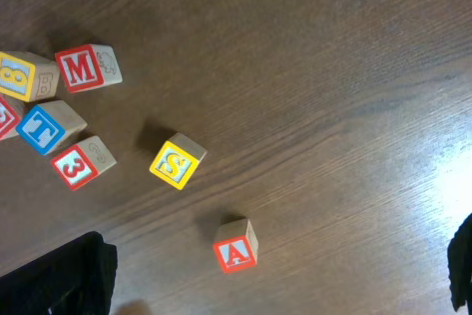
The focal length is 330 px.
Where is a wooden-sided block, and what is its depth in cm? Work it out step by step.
Position in the image: (52, 121)
Endpoints: (32, 144), (69, 106)
Apparent size = sqrt((69 - 32)^2 + (144 - 106)^2) = 53 px
Actual size: about 4.1 cm
Depth = focal length * actual size / apparent size = 330 * 4.1 / 53 = 25.5 cm
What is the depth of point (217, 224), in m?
0.301
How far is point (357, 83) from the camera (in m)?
0.268
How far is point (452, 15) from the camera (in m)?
0.254
